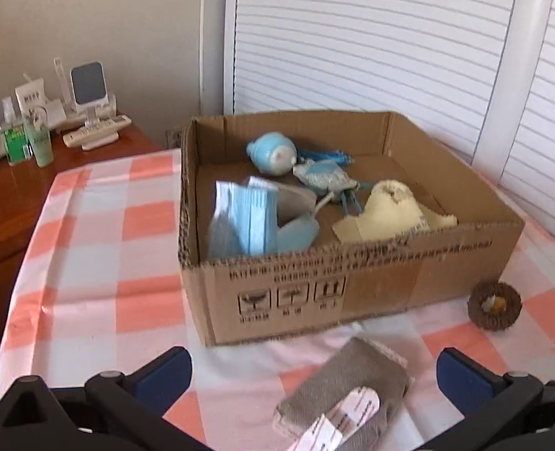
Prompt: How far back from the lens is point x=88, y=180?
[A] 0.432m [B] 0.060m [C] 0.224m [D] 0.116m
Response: [A]

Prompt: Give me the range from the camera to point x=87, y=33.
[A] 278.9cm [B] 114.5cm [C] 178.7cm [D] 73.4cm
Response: [D]

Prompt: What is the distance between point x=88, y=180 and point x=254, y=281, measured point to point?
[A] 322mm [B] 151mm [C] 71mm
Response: [A]

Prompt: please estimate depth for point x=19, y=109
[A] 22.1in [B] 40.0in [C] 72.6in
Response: [A]

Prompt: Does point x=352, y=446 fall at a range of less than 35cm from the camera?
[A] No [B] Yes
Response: [B]

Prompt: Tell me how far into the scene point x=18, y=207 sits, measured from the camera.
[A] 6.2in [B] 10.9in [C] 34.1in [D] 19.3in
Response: [D]

